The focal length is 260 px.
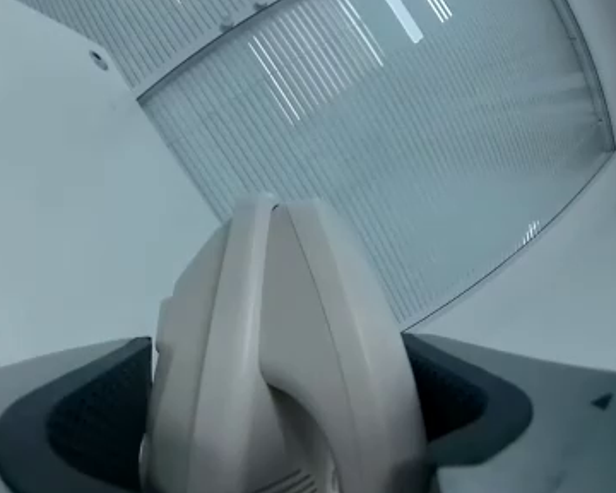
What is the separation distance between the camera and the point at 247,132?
634 millimetres

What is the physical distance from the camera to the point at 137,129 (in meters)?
0.489

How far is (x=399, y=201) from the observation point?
2.393ft

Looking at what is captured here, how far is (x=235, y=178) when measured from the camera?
67.0 cm

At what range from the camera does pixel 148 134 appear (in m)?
0.528

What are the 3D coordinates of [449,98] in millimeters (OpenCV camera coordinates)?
(431, -427, 649)

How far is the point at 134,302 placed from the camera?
273 millimetres

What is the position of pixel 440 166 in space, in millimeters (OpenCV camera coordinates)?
(400, -228, 709)

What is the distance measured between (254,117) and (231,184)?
0.635 ft

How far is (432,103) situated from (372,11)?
32.1cm

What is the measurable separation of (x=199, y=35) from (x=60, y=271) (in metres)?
0.677

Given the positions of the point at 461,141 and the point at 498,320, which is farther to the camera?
the point at 498,320

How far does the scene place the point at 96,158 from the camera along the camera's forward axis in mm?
316

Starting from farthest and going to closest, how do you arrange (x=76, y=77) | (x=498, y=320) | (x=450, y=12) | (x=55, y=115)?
1. (x=498, y=320)
2. (x=450, y=12)
3. (x=76, y=77)
4. (x=55, y=115)

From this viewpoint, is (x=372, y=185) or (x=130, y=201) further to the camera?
(x=372, y=185)

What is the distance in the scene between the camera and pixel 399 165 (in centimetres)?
69.8

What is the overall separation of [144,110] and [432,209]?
89.6 cm

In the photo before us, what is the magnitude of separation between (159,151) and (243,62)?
1.079ft

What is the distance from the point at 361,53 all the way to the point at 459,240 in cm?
64.2

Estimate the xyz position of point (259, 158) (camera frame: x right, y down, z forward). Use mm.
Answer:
(-130, -238, 659)

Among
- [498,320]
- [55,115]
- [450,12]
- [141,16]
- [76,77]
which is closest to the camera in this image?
[55,115]

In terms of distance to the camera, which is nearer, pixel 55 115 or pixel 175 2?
pixel 55 115

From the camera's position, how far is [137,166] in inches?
16.66
